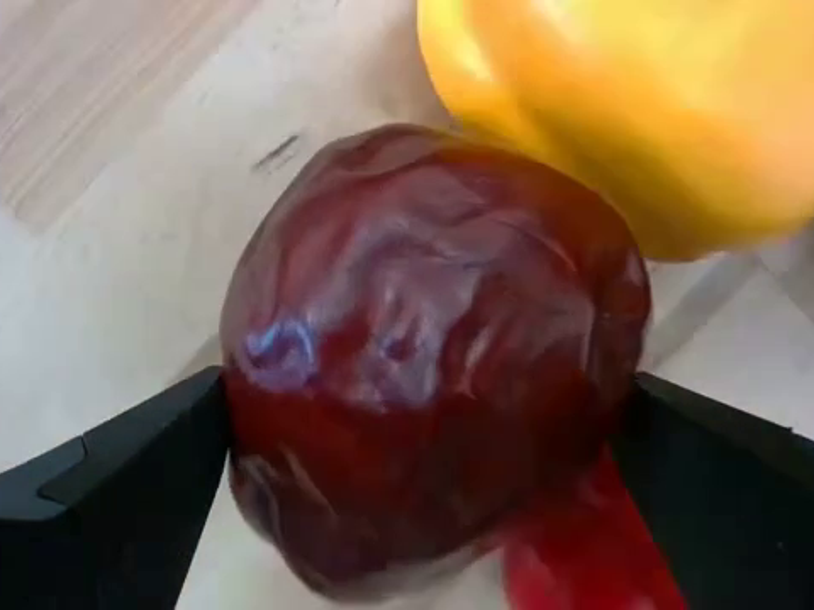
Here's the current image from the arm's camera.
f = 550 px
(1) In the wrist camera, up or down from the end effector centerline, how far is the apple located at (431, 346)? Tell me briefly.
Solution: Around 23 millimetres up, I think.
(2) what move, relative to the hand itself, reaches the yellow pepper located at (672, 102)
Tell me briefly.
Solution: Looks like 36 millimetres to the right, 55 millimetres up and 4 millimetres back.
